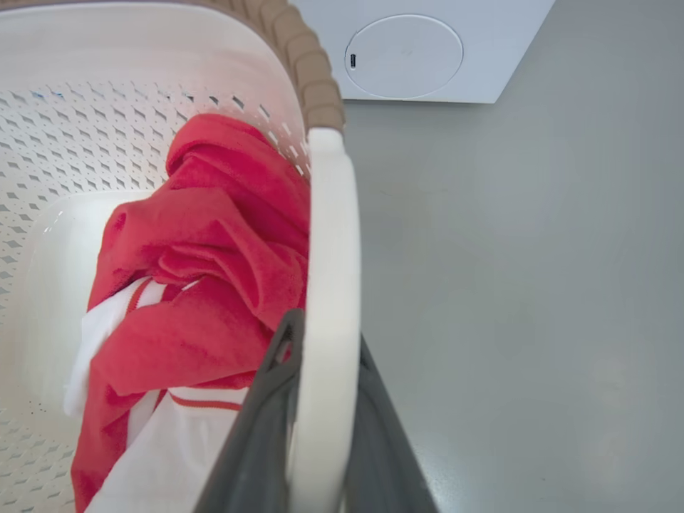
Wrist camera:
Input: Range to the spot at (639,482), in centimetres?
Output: 25.5 cm
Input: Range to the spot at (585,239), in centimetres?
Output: 28.3 cm
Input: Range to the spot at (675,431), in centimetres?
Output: 25.8 cm
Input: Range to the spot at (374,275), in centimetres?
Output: 29.4 cm
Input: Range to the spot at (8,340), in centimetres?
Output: 22.7 cm
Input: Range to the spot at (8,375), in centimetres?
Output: 22.0 cm
